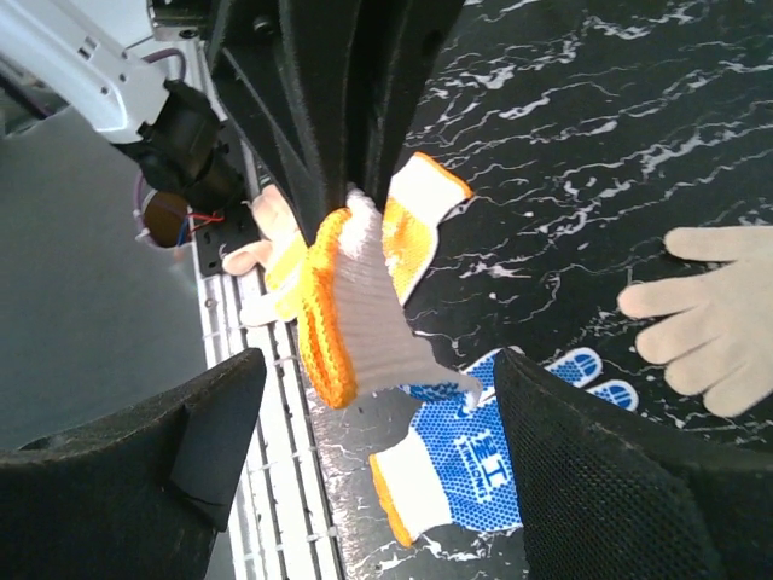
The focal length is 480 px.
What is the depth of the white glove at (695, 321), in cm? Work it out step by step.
Physical size ~ 14.5 cm
Edges: (695, 228), (695, 394)
Size in the image = 394 - 228 = 166 px
Depth = focal length * physical size / size in the image = 480 * 14.5 / 166 = 41.9 cm
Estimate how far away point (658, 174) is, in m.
0.45
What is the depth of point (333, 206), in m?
0.15
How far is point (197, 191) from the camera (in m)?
0.49
